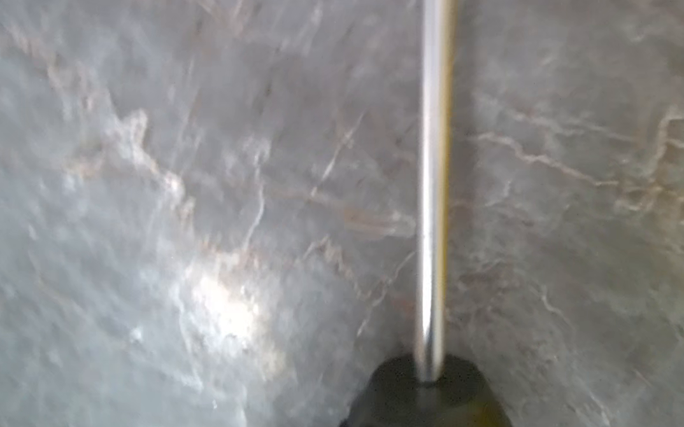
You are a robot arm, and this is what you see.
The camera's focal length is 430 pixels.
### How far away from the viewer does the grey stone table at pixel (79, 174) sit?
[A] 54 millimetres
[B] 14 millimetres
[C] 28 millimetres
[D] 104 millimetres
D

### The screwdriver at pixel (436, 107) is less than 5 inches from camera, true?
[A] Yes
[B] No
A

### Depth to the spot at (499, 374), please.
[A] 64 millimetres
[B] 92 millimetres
B

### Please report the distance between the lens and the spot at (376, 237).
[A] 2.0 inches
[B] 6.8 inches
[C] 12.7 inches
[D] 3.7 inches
D

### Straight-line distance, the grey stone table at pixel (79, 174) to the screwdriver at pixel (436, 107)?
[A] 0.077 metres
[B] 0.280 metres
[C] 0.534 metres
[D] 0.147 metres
A

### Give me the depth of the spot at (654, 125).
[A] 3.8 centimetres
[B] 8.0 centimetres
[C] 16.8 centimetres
B

